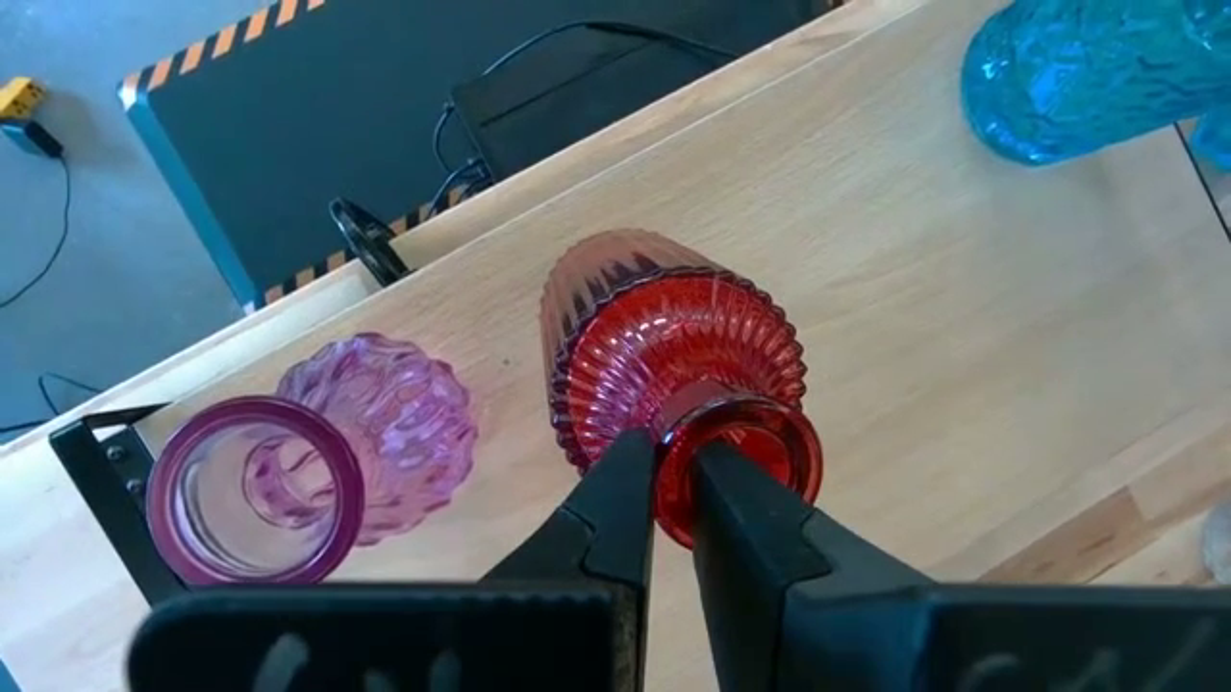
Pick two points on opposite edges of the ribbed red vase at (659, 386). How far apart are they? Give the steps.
Real size ≈ 5.1 cm
Endpoints: (551, 407), (801, 360)
Apparent size = √((801 − 551)² + (407 − 360)²) = 254 px
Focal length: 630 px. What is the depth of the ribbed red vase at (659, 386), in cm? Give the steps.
Distance = focal length × real size ÷ apparent size = 630 × 5.1 ÷ 254 = 12.6 cm
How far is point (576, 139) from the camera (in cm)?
72.2
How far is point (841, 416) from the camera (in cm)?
23.9
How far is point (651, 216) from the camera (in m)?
0.230
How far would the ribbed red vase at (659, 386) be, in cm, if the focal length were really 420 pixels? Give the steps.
Distance = focal length × real size ÷ apparent size = 420 × 5.1 ÷ 254 = 8.4 cm
